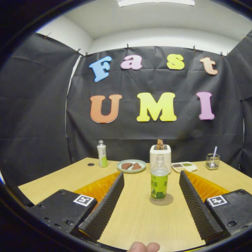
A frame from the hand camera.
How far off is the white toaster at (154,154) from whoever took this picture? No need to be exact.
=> It's 24 inches away.
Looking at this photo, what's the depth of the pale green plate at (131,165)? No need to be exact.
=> The depth is 30 inches.
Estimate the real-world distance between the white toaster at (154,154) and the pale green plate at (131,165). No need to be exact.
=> They're about 10 inches apart.
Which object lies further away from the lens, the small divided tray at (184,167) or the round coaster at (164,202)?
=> Farther: the small divided tray
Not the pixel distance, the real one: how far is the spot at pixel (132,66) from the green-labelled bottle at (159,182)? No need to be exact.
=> I get 45 inches.
